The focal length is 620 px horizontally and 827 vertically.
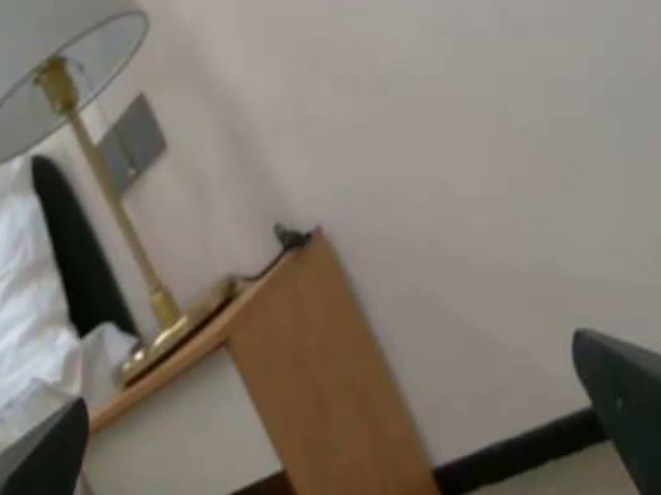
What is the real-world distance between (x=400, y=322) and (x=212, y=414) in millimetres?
363

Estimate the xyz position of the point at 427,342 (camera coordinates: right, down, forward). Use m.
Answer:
(0.155, 0.117, 1.012)

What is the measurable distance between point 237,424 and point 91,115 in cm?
63.1

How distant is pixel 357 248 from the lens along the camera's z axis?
101.7 centimetres

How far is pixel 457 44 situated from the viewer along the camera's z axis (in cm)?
87.8

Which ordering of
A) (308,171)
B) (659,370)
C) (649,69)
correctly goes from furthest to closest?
(308,171), (649,69), (659,370)

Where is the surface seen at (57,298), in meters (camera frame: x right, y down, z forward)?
(-0.525, 0.074, 1.144)

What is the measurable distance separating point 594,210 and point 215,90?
60.8 centimetres

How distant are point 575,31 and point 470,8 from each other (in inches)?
5.34

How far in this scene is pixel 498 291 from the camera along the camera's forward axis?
944 millimetres

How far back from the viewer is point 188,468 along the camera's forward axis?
2.722 feet

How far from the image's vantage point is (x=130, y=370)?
2.859 feet

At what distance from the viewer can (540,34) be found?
0.833 m

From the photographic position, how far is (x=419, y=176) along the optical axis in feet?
3.106

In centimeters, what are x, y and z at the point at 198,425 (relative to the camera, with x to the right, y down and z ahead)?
(-17.6, 17.8, 80.2)

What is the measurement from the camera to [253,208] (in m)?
1.075

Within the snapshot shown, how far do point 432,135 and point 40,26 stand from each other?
556 millimetres

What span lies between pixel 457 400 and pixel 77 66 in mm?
734

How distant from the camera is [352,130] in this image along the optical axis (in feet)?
3.185

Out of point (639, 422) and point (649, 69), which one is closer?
point (639, 422)

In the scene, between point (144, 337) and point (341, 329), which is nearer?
point (341, 329)

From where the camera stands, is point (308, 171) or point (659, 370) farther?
point (308, 171)

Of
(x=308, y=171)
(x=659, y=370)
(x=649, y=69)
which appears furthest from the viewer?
(x=308, y=171)
